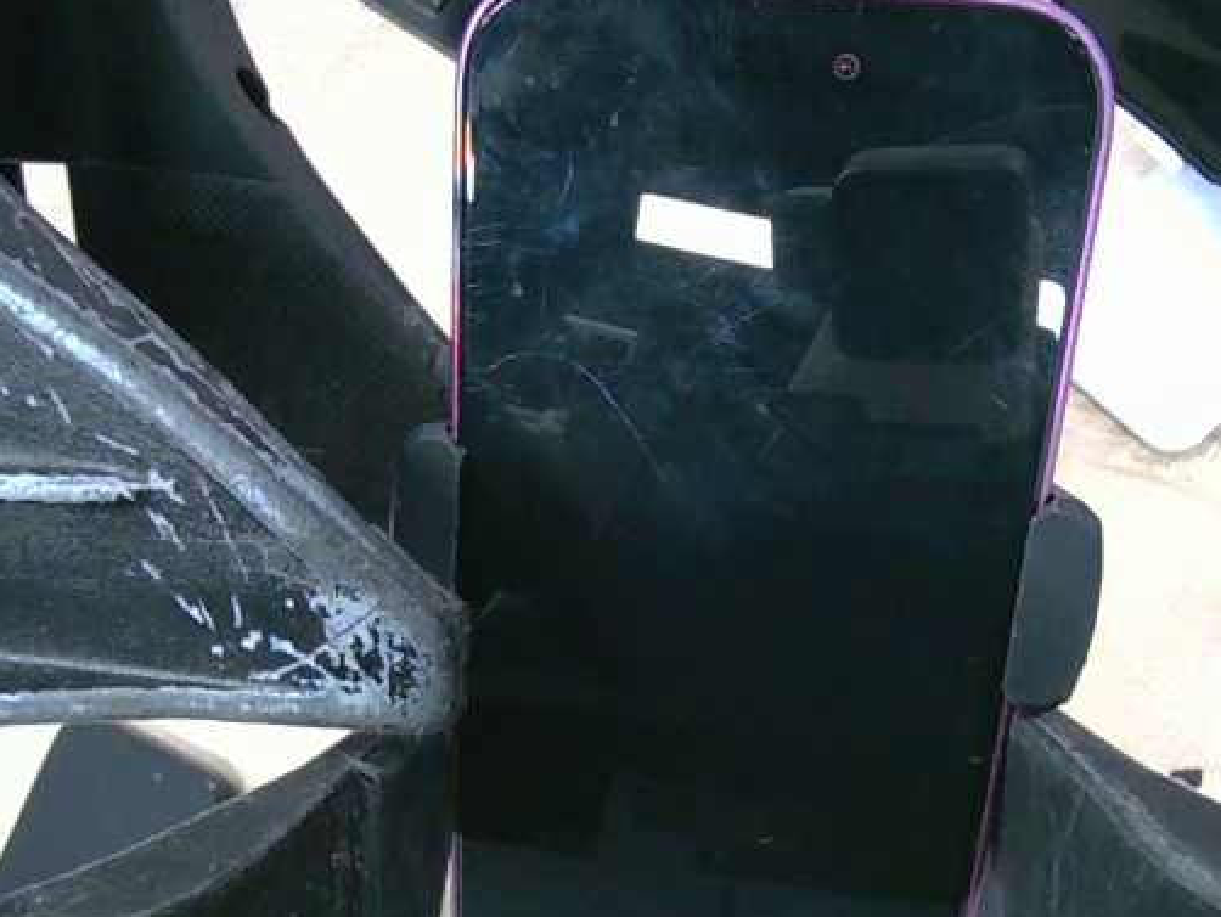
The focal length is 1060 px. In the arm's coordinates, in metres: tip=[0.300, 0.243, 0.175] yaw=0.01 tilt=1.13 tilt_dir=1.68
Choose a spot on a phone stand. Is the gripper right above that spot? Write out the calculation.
Phone stand: at (1197, 263)
Spot straight below the gripper: (723, 704)
Gap right in the picture ≈ 0.108 m
Gap up in the picture ≈ 0.144 m
Picture right, in the arm's axes = (cos(yaw), sin(yaw)) = (cos(0.01), sin(0.01)) = (1.000, 0.010)
Picture up, in the arm's axes = (-sin(yaw), cos(yaw)) = (-0.010, 1.000)
Move = gap right × picture right + gap up × picture up = 0.108 × (1.000, 0.010) + 0.144 × (-0.010, 1.000) = (0.107, 0.145) m
Target = tip + move = (0.300, 0.243) + (0.107, 0.145) = (0.407, 0.388) m
Length of the move = √(0.107² + 0.145²) = 0.180 m
Lined up (within 0.02 m)? 0.180 ≥ 0.02, so no
